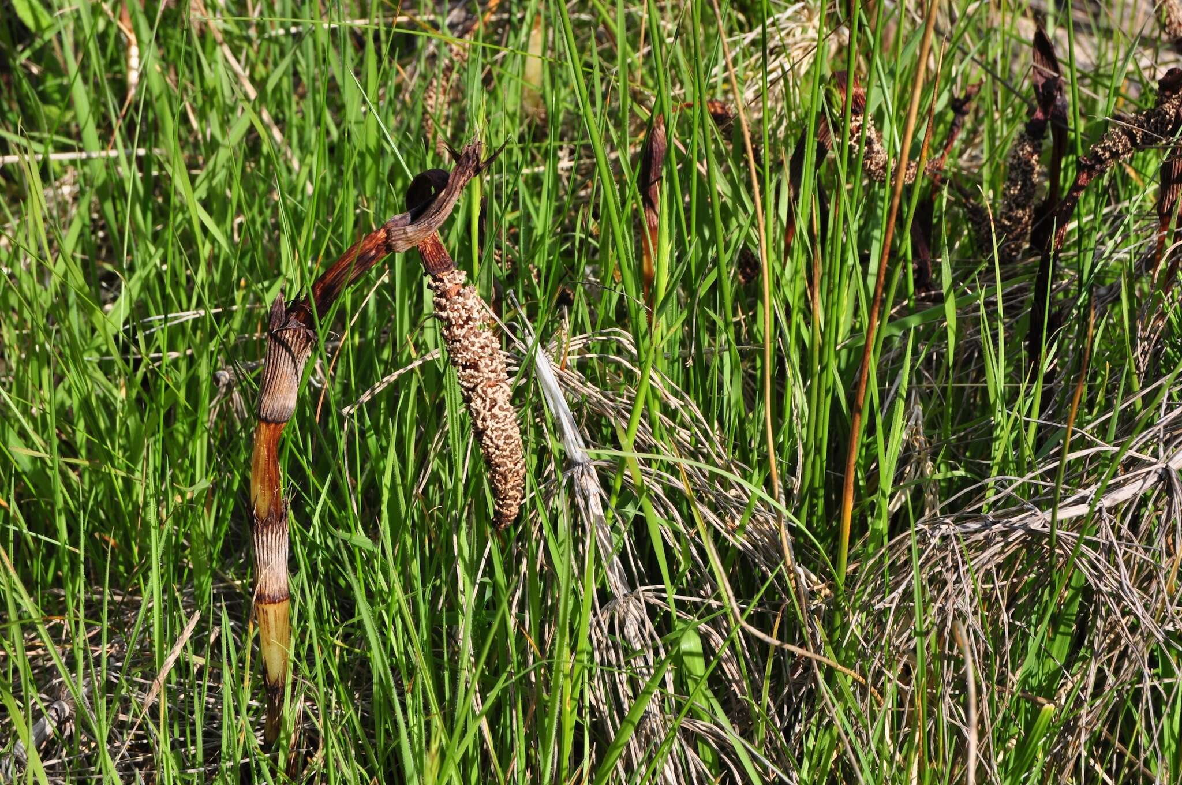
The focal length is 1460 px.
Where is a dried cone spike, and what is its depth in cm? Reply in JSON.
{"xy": [478, 376], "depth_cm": 38.8}
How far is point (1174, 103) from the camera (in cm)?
47.3
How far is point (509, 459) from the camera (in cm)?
41.2
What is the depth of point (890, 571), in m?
0.47
